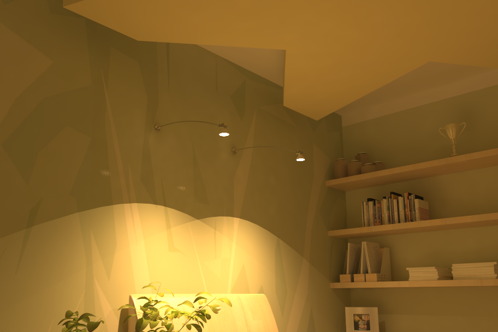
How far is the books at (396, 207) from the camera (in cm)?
355.6
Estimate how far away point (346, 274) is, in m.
3.716
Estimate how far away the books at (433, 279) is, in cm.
333.3
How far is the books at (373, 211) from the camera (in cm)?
369.1
